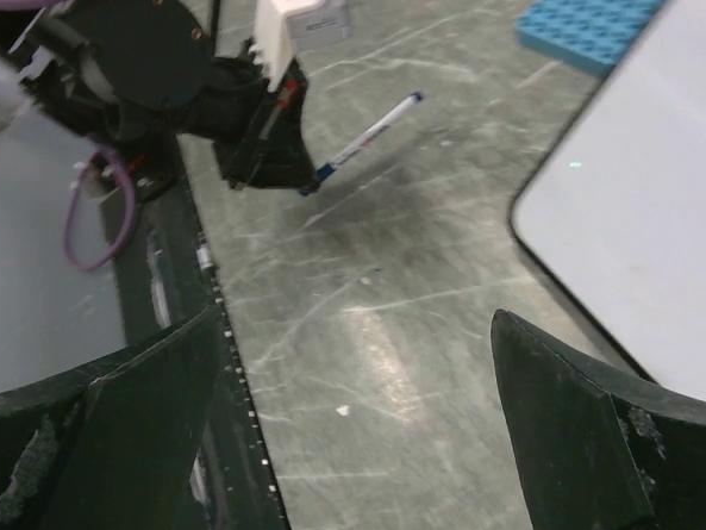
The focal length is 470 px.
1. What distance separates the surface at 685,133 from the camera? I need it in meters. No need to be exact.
About 0.25 meters
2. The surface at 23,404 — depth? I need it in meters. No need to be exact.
About 0.08 meters
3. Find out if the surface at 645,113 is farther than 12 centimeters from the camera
Yes
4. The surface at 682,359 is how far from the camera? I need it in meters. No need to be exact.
About 0.25 meters
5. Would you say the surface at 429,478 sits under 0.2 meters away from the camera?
No
